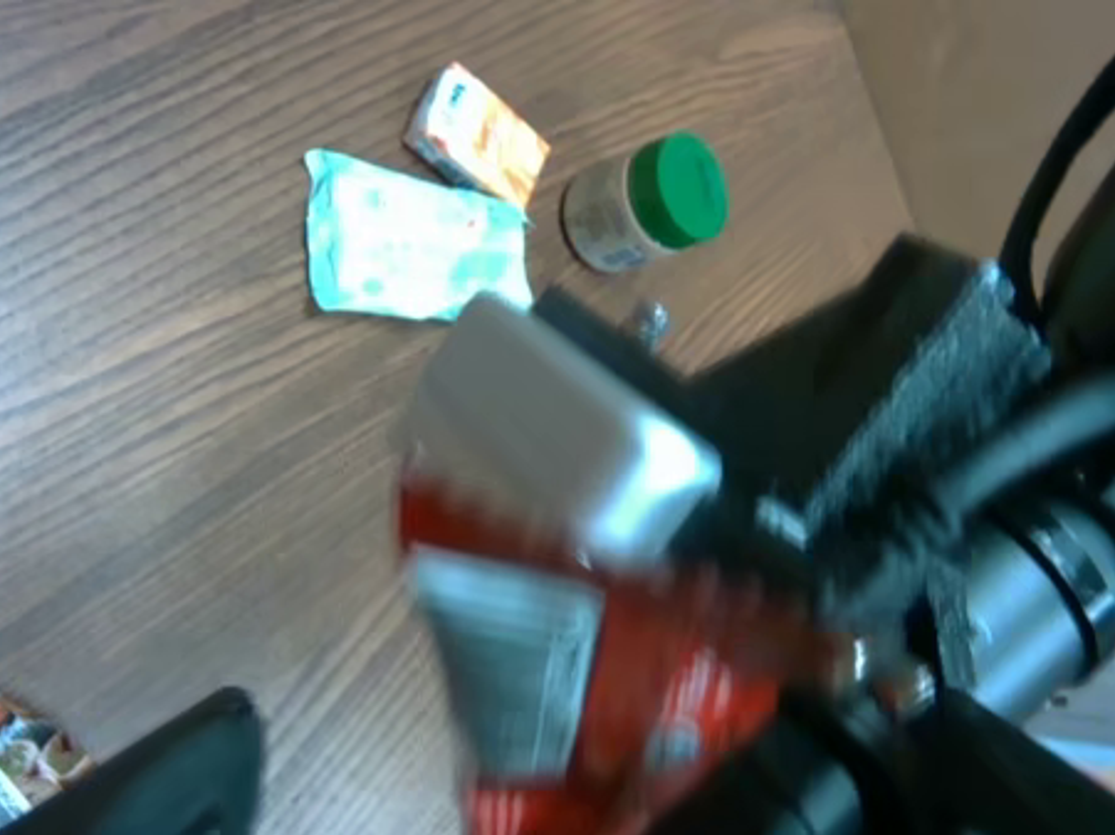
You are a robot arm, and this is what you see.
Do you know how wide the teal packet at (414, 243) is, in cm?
7.2 cm.
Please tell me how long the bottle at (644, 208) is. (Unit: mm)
101 mm.
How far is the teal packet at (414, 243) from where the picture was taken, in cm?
41.2 cm.
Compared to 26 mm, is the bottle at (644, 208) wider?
Yes.
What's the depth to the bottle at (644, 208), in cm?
46.9 cm.
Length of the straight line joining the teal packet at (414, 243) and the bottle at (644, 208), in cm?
14.0 cm.
